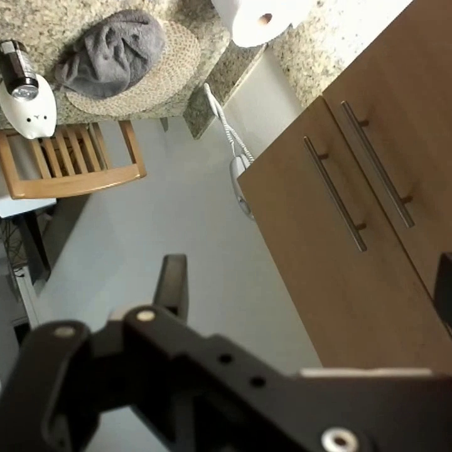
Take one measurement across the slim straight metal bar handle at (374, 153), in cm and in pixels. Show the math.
Real span ≈ 19.8 cm
Edges: (348, 103), (413, 226)
Apparent span = √((413 − 348)² + (226 − 103)²) = 139 px
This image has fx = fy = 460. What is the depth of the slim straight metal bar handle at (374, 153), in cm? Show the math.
Distance from the camera = focal length × real span / apparent span = 460 × 19.8 / 139 = 65.5 cm
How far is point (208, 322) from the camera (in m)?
1.79
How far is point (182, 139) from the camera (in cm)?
163.7
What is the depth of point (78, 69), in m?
1.10
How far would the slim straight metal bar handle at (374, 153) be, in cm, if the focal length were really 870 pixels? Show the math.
Distance from the camera = focal length × real span / apparent span = 870 × 19.8 / 139 = 123.9 cm
